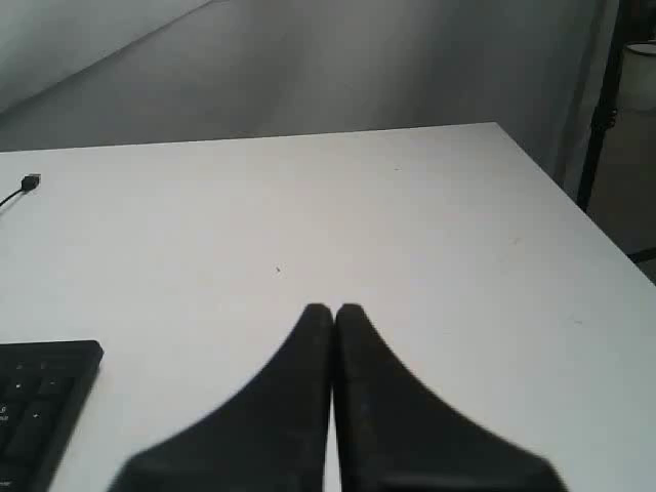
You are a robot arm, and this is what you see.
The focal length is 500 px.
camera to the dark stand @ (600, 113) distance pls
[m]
The camera is 0.878m from the dark stand @ (600, 113).

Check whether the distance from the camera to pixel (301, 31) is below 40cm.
No.

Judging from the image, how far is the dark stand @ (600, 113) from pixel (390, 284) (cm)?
Best guess: 67.4cm.

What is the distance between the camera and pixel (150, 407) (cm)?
Estimated at 31.5cm.

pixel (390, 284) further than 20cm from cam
Yes.

